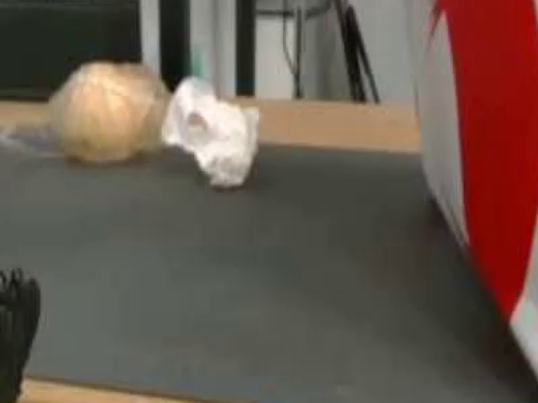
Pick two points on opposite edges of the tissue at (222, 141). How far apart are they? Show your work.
Physical size ≈ 7.5 cm
Endpoints: (168, 109), (254, 160)
Size in pixels = sqrt((254 - 168)^2 + (160 - 109)^2) = 100 px
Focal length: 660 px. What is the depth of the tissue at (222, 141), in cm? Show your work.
Distance from the camera = focal length * physical size / size in pixels = 660 * 7.5 / 100 = 49.5 cm
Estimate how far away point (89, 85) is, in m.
0.540
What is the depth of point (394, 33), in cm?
287.9
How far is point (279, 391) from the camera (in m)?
0.257
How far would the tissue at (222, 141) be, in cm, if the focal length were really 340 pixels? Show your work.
Distance from the camera = focal length * physical size / size in pixels = 340 * 7.5 / 100 = 25.5 cm
